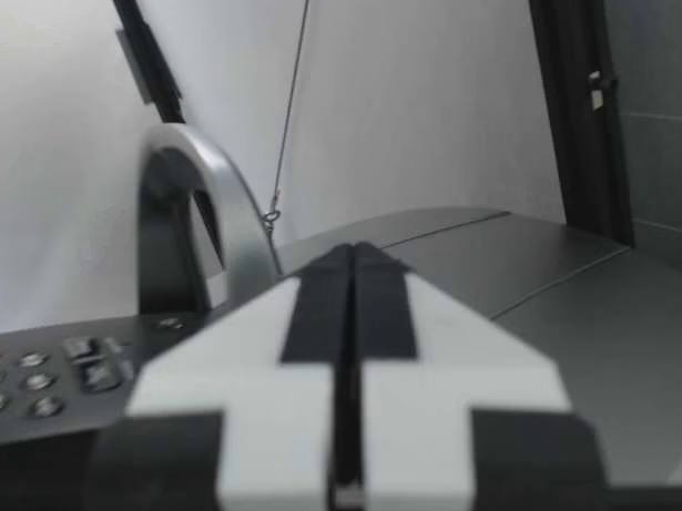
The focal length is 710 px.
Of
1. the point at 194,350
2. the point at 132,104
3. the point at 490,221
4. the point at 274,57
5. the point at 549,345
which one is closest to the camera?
the point at 194,350

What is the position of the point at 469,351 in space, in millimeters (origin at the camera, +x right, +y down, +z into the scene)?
(14, 10, 76)

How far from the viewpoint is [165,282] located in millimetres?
253

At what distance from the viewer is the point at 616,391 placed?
0.187 meters

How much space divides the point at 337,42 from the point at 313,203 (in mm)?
179

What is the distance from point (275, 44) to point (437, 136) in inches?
6.57

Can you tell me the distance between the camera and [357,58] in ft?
1.381

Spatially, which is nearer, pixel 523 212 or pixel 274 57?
pixel 523 212

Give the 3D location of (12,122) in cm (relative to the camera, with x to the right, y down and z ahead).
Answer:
(-34.3, -13.9, 74.0)

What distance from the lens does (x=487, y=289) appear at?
0.827ft

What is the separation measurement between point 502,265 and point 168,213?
4.89 inches

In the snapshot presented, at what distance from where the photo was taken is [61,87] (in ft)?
2.397

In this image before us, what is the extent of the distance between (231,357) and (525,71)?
272 mm

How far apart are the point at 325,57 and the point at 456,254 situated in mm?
217

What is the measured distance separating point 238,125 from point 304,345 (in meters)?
0.580

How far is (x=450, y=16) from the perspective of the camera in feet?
1.103

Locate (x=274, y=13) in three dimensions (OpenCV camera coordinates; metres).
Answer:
(-0.045, -0.163, 0.477)

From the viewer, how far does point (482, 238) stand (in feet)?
0.959

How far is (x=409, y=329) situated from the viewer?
81 mm

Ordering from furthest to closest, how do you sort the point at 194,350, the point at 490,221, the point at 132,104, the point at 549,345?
the point at 132,104
the point at 490,221
the point at 549,345
the point at 194,350

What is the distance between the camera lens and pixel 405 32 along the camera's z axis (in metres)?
0.372

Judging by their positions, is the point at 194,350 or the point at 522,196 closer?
the point at 194,350
